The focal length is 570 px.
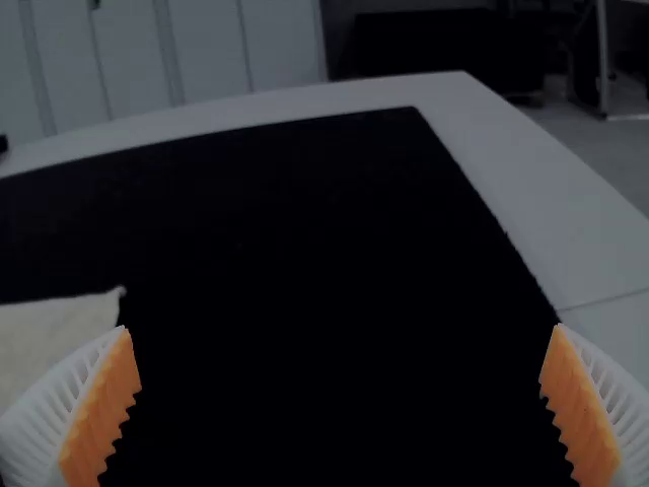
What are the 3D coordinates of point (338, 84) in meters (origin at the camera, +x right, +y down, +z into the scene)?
(0.013, -0.350, 1.117)

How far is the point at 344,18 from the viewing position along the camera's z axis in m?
3.728

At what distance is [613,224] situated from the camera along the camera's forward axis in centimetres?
53.5

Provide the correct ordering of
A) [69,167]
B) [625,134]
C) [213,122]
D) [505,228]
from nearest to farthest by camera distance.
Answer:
[505,228] < [69,167] < [213,122] < [625,134]

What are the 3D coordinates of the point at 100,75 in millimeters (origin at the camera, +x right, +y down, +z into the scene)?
(-1570, -1213, 3334)

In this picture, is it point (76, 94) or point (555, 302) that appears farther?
point (76, 94)

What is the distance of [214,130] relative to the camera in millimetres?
936

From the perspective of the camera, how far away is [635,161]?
8.676ft

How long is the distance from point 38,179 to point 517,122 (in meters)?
0.785

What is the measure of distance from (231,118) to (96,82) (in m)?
2.923

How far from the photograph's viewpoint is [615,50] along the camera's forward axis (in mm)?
4092

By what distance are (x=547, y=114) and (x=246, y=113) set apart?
291.1cm

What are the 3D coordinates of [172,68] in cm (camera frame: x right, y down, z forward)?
(-104.3, -121.7, 337.1)

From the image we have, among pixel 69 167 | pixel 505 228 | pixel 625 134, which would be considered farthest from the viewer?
pixel 625 134

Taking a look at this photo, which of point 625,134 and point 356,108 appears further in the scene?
point 625,134

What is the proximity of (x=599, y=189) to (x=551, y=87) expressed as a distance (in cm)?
377.7

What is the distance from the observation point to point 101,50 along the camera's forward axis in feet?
10.621

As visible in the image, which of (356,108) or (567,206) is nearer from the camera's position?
(567,206)

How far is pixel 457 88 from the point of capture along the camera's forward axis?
1.027m

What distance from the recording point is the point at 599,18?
8.872ft

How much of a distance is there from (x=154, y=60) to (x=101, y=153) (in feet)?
9.028

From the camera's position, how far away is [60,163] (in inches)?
32.98

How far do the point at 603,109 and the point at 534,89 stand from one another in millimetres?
498
